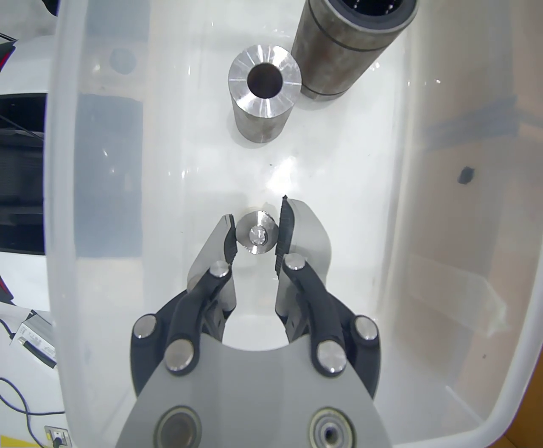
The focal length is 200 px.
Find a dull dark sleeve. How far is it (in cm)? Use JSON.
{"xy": [343, 51], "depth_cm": 9.7}
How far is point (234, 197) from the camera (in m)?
0.158
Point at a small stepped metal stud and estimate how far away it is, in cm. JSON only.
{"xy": [256, 238], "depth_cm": 11.4}
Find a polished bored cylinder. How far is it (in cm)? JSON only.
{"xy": [264, 102], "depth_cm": 10.3}
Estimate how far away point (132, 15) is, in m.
0.137
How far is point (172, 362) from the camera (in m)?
0.054
